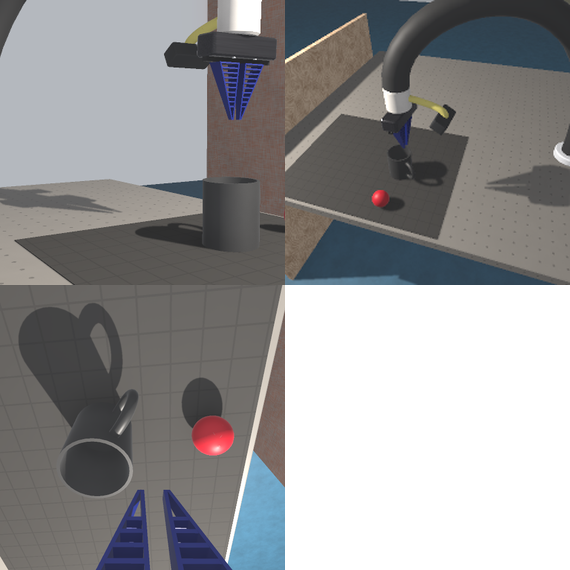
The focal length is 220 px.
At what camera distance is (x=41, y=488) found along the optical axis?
0.298 m

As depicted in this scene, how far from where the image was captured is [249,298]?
0.666 ft

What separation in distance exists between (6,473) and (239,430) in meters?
0.297

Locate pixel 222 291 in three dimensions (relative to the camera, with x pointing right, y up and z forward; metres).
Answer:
(0.069, 0.119, 0.199)

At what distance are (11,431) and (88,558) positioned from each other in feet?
0.852

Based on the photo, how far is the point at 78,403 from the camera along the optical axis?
0.242 metres

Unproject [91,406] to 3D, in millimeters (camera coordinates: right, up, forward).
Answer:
(-55, 22, 235)

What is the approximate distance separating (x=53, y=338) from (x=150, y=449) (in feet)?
0.531

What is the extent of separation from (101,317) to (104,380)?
0.059 m

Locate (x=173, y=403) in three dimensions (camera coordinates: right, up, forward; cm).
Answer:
(3.4, 2.7, 24.7)

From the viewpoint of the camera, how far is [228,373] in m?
0.235

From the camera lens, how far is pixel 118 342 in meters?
0.214

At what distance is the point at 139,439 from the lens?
10.55 inches

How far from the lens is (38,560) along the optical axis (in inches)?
14.75

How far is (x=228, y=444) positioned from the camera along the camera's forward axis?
0.228m

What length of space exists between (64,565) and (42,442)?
0.256 m

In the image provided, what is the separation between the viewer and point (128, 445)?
0.201m

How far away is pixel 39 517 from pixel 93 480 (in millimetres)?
166
